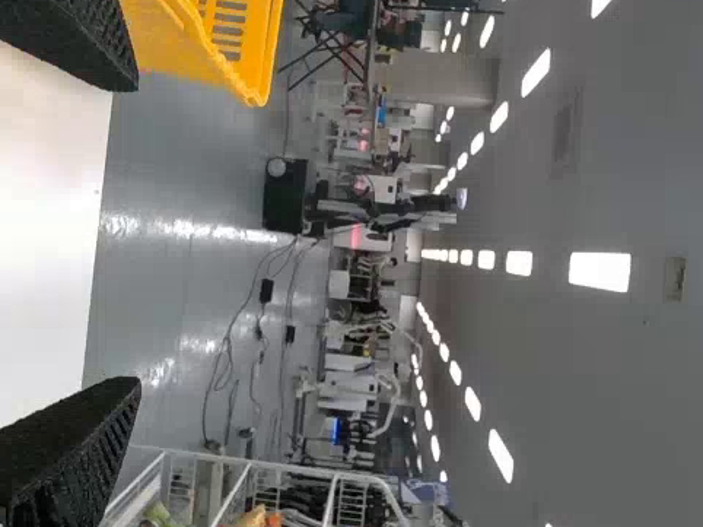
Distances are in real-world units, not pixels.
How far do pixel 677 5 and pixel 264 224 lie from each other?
3.28 m

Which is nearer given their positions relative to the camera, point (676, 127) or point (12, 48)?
point (12, 48)

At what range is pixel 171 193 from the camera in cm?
271.0

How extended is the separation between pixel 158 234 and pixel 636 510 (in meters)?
3.31

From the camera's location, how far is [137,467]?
260.5cm

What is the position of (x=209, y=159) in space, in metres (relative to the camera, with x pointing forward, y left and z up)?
(3.183, 0.786, 0.578)

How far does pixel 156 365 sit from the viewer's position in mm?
2764

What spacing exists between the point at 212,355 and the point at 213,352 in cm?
3.5

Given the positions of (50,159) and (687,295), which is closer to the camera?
(50,159)

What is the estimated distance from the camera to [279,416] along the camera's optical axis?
6339 mm

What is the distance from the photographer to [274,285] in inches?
210.23

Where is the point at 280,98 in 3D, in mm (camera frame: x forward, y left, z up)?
(4787, 593, 1393)

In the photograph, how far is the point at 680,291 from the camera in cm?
324.9

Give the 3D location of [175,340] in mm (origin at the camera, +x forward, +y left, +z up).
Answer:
(2972, 891, -391)

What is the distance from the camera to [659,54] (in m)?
3.69

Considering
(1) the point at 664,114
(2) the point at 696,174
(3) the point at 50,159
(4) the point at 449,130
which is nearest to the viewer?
(3) the point at 50,159

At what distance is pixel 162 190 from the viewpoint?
2.61 m

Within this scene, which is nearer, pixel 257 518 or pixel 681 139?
pixel 257 518

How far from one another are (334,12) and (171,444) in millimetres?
3533

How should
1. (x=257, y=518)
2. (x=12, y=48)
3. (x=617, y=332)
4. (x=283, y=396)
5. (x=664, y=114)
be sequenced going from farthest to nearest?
(x=283, y=396)
(x=617, y=332)
(x=664, y=114)
(x=257, y=518)
(x=12, y=48)

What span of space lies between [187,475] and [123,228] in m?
1.72

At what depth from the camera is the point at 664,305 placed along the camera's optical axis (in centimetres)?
343.6

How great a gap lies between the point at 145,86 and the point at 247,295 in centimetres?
231.0
